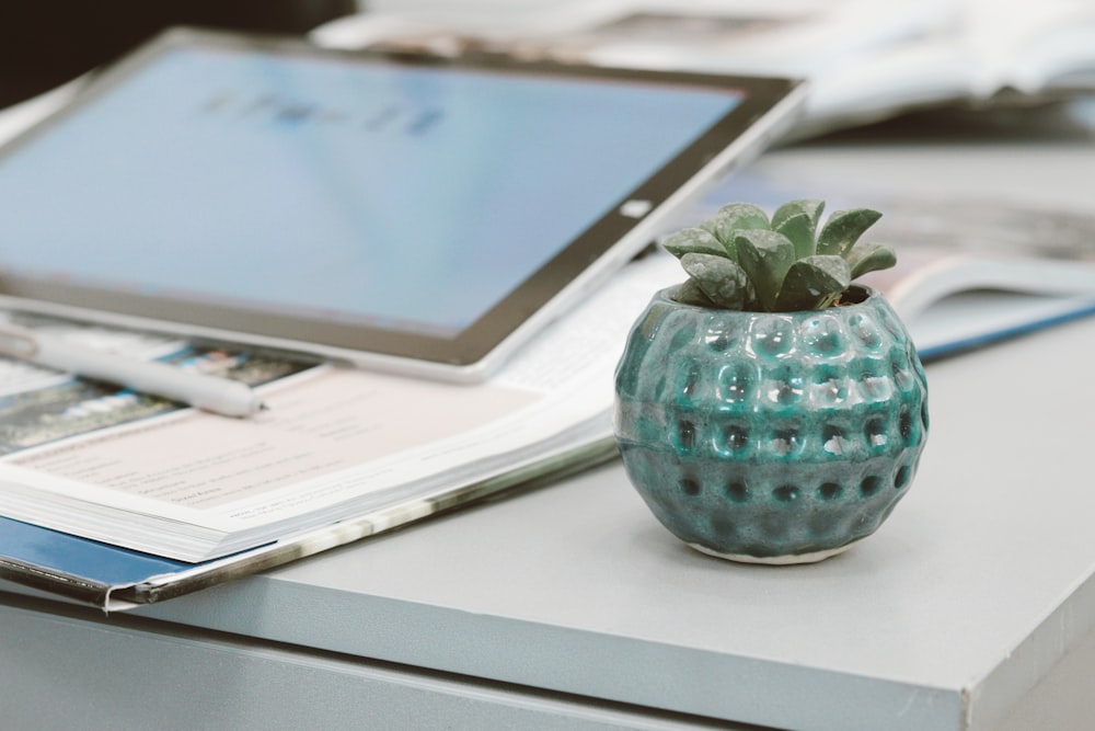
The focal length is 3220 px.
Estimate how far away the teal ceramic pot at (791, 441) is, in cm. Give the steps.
Edges: (614, 424), (928, 424)
True size ≈ 8.2 cm
Size in the image = 928 - 614 = 314 px
Depth = focal length × true size / size in the image = 3220 × 8.2 / 314 = 84.1 cm
